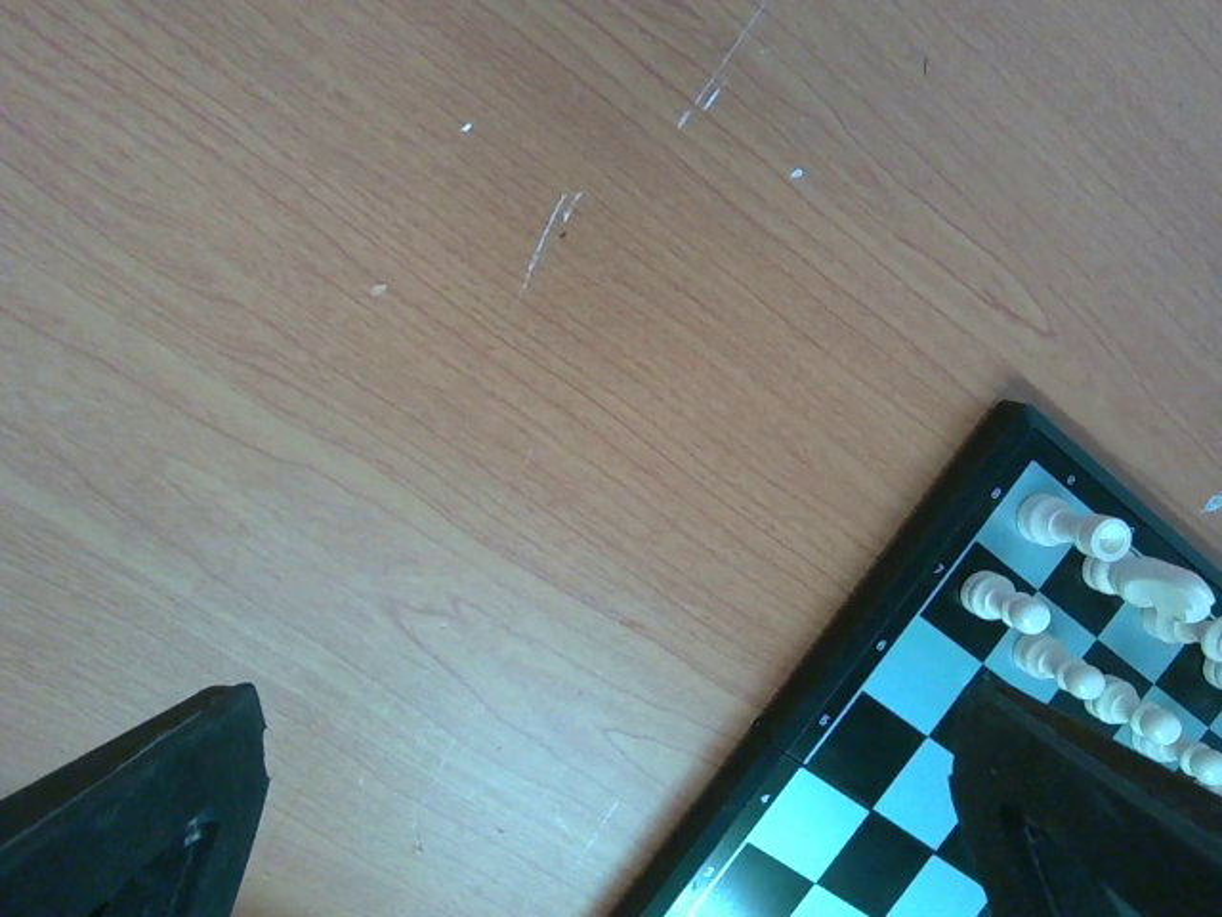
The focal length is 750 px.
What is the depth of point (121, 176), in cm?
20.9
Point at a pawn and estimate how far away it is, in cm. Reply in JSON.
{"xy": [990, 597], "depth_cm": 24.2}
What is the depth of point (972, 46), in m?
0.241
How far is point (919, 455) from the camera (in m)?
0.259
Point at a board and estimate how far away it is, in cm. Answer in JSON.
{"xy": [825, 820], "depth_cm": 25.6}
